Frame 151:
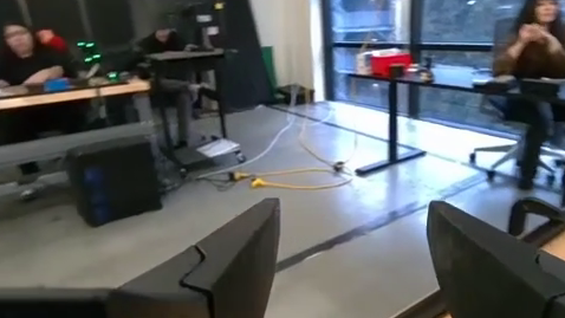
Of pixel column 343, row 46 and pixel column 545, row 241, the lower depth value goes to pixel column 545, row 241.
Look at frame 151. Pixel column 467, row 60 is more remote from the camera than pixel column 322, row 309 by two hundred one centimetres.
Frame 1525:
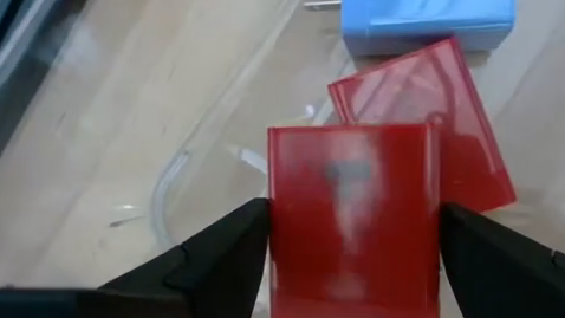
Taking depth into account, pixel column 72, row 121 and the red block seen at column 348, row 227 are sixteen centimetres apart.
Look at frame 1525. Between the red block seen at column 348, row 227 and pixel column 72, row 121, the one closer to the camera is the red block seen at column 348, row 227.
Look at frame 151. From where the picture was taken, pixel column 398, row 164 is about three hundred ten centimetres away.
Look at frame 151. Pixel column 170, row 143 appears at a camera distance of three hundred thirty-seven centimetres.
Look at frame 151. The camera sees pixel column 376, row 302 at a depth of one hundred sixty-five centimetres.
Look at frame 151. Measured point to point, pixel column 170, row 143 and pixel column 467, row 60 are two hundred ninety-five centimetres apart.
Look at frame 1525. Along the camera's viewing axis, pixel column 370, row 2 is twelve centimetres out.
